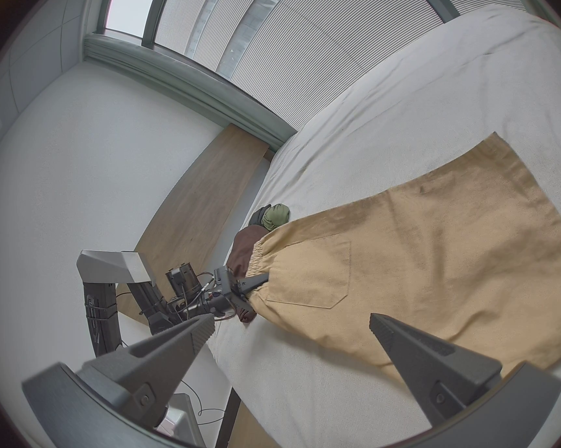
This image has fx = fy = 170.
- depth reading for the point at (337, 165) (centimeters): 44
- depth separation the point at (309, 219) to the point at (193, 211) (centimeters): 63
- depth to the point at (397, 238) (centimeters): 19
- depth of the point at (269, 196) (centimeters): 83
